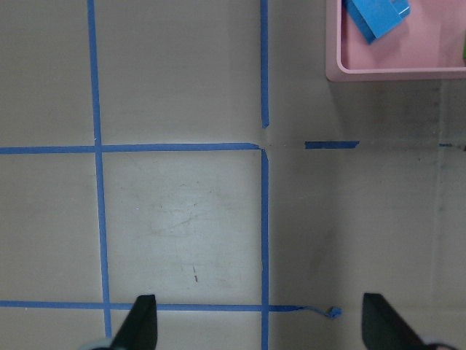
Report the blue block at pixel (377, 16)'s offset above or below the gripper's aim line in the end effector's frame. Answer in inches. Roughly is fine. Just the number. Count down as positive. -9
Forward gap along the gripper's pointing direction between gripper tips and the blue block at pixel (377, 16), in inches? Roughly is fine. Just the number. 11
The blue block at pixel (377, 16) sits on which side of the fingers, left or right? right
